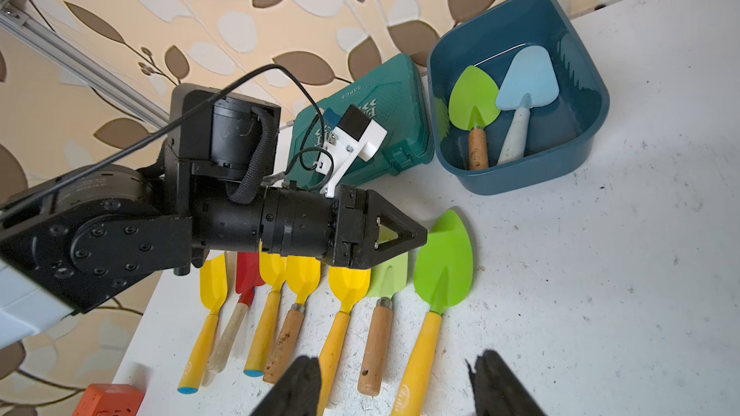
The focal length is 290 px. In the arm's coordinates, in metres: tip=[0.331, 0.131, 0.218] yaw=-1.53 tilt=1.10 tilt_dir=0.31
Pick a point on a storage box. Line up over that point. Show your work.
Storage box: at (523, 175)
Going straight down, the gripper lands at: (504, 395)
Error right in the picture ≈ 0.061 m
Error up in the picture ≈ 0.177 m
Picture right, in the arm's axes = (cos(yaw), sin(yaw)) = (cos(-1.53), sin(-1.53)) = (0.041, -0.999)
Picture up, in the arm's axes = (-sin(yaw), cos(yaw)) = (0.999, 0.041)
Move = error right * picture right + error up * picture up = 0.061 * (0.041, -0.999) + 0.177 * (0.999, 0.041) = (0.179, -0.054) m
Target = tip + move = (0.331, 0.131) + (0.179, -0.054) = (0.510, 0.077) m
Length of the move = sqrt(0.179^2 + (-0.054)^2) = 0.187 m
Already lined up (within 0.02 m)? 0.187 >= 0.02, so no
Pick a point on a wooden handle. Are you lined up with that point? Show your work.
Wooden handle: at (478, 150)
Going straight down, the gripper lands at: (504, 395)
Error right in the picture ≈ 0.023 m (as if seen from straight overhead; perspective puts the point's pixel left of the landing spot)
Error up in the picture ≈ 0.231 m
Picture right, in the arm's axes = (cos(yaw), sin(yaw)) = (cos(-1.53), sin(-1.53)) = (0.041, -0.999)
Picture up, in the arm's axes = (-sin(yaw), cos(yaw)) = (0.999, 0.041)
Move = error right * picture right + error up * picture up = 0.023 * (0.041, -0.999) + 0.231 * (0.999, 0.041) = (0.232, -0.014) m
Target = tip + move = (0.331, 0.131) + (0.232, -0.014) = (0.563, 0.117) m
Length of the move = sqrt(0.232^2 + (-0.014)^2) = 0.232 m
Lined up (within 0.02 m)? 0.232 >= 0.02, so no
